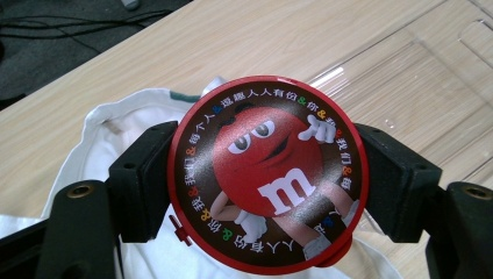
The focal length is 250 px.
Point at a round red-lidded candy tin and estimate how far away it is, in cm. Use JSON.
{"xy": [268, 166], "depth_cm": 7.0}
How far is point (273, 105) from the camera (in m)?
0.073
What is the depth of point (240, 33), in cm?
38.3
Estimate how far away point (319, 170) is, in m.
0.070
